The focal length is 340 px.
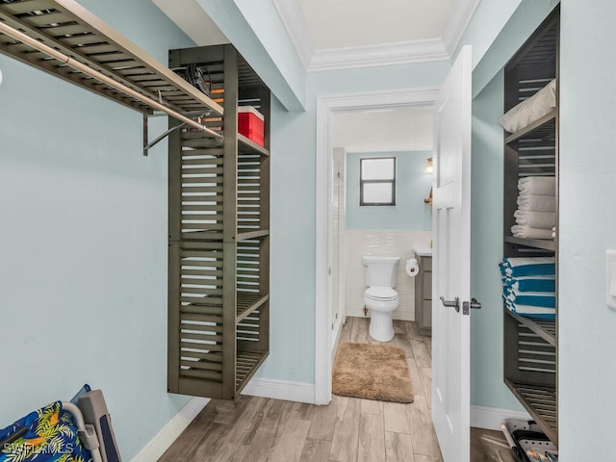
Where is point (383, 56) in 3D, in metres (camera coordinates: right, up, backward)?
(0.50, 1.15, -2.23)

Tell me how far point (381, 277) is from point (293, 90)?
2.83 metres

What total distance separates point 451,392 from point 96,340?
5.36 ft

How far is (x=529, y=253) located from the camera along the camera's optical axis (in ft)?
6.33

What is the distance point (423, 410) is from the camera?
231 centimetres

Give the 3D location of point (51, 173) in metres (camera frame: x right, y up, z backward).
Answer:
(-0.88, 0.20, -1.17)

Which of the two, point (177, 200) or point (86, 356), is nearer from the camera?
point (86, 356)

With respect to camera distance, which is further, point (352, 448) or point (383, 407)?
point (383, 407)

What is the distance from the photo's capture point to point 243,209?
8.10 feet

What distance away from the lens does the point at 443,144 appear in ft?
6.22

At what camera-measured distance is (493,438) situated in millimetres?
2033

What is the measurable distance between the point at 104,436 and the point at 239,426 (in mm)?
1084

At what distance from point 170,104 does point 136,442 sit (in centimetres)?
160

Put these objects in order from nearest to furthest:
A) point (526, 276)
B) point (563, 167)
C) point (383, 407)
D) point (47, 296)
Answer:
1. point (563, 167)
2. point (47, 296)
3. point (526, 276)
4. point (383, 407)

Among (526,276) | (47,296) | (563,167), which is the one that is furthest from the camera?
(526,276)

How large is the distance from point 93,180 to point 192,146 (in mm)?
581

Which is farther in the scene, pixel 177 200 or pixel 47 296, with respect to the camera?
pixel 177 200

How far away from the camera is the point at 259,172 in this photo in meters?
2.44

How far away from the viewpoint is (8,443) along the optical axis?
0.90 m

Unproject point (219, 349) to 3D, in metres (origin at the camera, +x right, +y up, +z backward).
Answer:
(-0.46, -0.62, -1.77)

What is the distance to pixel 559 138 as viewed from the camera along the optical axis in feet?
3.28

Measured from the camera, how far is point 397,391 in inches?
101

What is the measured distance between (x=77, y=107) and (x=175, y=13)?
32.0 inches
